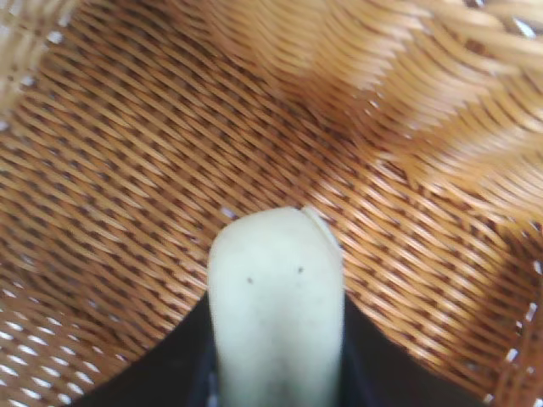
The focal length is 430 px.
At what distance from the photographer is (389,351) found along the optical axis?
8.2cm

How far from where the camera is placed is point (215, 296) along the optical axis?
90mm

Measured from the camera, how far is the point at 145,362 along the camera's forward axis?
7.6cm

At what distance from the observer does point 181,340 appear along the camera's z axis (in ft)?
0.288

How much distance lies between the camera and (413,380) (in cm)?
7.2

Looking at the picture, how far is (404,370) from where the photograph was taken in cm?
7.5

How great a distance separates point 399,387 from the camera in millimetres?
77

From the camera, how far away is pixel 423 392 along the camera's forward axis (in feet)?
0.232

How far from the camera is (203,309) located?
0.103 metres
